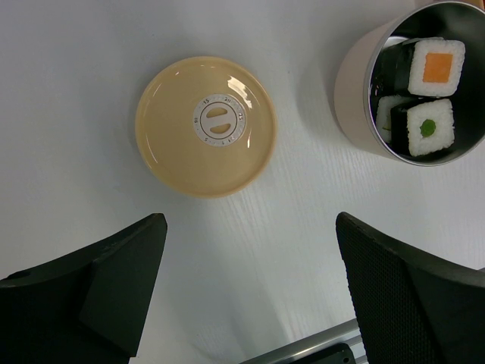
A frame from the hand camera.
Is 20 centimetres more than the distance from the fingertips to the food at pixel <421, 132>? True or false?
true

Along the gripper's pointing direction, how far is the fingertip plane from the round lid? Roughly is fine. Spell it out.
eleven centimetres

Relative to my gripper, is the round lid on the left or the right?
left

